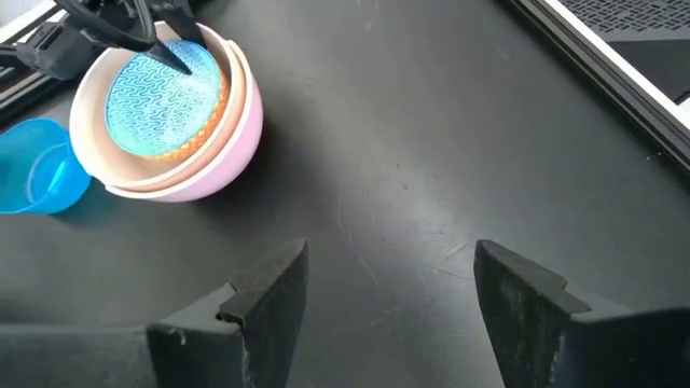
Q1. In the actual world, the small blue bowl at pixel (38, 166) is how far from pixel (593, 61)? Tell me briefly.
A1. About 67.9 cm, straight-line.

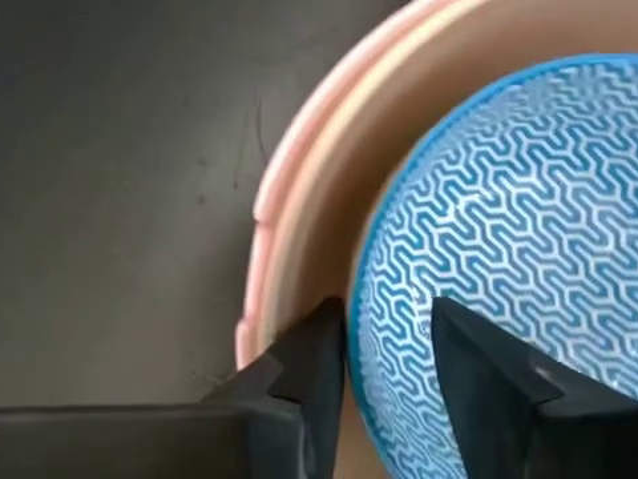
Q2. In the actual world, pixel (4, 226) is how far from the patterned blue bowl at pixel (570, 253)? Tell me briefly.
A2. About 20.9 cm, straight-line.

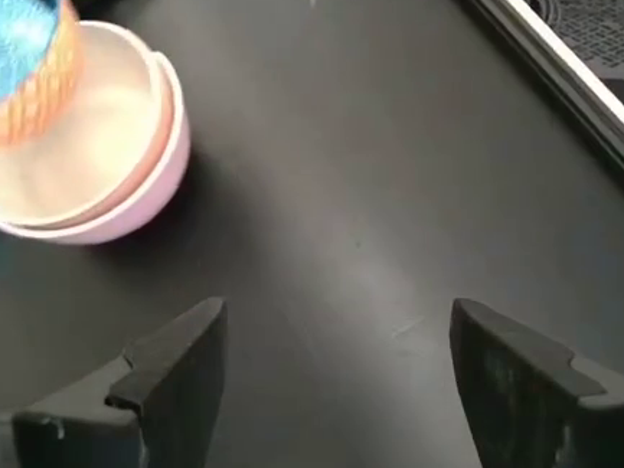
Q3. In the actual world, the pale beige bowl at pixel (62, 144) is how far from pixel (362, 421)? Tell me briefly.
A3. About 34.1 cm, straight-line.

